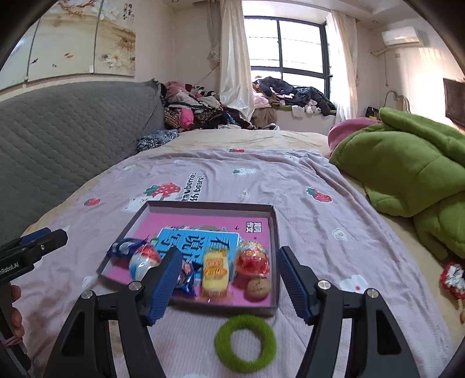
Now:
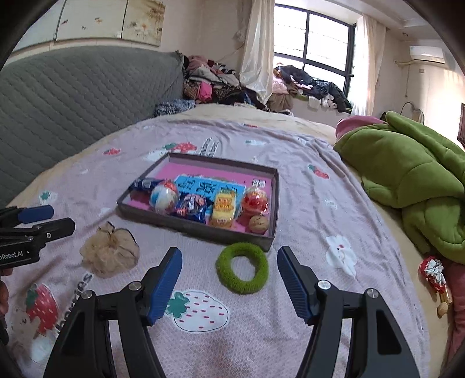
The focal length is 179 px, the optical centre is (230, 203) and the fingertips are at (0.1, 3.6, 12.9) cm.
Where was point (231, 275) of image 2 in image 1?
[234, 355]
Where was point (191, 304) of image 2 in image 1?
out of view
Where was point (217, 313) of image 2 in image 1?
out of view
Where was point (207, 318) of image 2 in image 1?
out of view
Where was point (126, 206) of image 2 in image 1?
[106, 277]
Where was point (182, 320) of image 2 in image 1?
out of view
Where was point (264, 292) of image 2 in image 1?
[273, 367]
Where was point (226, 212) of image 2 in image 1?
[218, 280]
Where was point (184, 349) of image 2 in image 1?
out of view
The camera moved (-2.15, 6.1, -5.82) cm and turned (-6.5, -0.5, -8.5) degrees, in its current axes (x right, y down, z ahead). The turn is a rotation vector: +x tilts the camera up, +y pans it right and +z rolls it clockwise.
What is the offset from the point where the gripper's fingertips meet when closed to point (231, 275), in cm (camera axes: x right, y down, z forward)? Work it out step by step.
Match in image 1: (234, 355)
Lens distortion: too large to triangulate
Estimated depth ≈ 21.7 cm
Right of the camera ≈ 0.1 cm
Down from the camera ≈ 9.4 cm
From the fingertips = (right, down, depth) - fingertips = (0.1, 9.4, 21.7) - (0.1, 3.6, 12.9) = (0.0, 5.8, 8.8) cm
Between the fingers? no
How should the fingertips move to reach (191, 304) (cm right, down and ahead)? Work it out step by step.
Match in image 1: out of view, so can't triangulate
Estimated depth ≈ 18.8 cm
Right of the camera ≈ -4.8 cm
Down from the camera ≈ 12.4 cm
From the fingertips = (right, down, depth) - fingertips = (-4.8, 12.4, 18.8) - (0.1, 3.6, 12.9) = (-4.9, 8.8, 5.9) cm
Between the fingers? no
